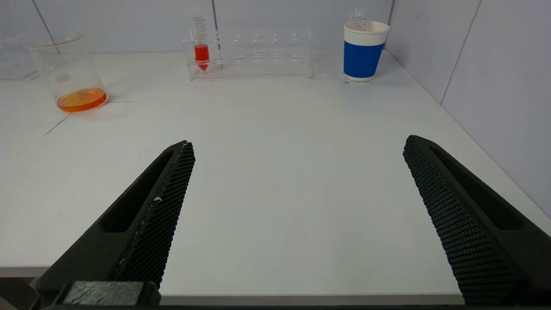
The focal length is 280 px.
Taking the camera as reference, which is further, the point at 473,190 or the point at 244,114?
the point at 244,114

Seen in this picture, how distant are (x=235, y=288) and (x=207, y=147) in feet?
0.652

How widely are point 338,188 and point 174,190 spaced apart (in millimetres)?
227

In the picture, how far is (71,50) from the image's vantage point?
400 millimetres

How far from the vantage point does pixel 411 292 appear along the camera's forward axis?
0.211m

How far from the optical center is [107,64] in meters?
0.623

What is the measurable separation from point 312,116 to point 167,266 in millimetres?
283

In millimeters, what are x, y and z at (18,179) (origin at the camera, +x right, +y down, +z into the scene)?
(-302, 24, 324)

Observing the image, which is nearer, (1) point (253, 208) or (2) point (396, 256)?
(2) point (396, 256)

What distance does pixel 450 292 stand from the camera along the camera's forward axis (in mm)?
209

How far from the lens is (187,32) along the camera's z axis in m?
0.657

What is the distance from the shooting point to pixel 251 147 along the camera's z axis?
0.365 metres

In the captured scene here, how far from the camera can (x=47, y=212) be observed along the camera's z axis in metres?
0.283

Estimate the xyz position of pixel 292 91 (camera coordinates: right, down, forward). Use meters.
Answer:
(0.027, -0.119, 0.493)

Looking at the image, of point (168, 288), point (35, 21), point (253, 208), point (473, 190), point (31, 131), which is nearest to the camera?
point (473, 190)

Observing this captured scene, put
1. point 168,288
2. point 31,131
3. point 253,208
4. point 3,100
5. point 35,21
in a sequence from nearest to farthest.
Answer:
point 168,288 → point 253,208 → point 31,131 → point 3,100 → point 35,21

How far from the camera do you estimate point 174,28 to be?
0.652 metres

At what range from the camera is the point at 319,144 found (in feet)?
1.207

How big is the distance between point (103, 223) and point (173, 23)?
684mm

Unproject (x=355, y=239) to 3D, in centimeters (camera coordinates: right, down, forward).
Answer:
(7.0, 7.2, 25.1)

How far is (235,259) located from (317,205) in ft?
0.318

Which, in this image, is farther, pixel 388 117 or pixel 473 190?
pixel 388 117

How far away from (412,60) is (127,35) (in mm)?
639
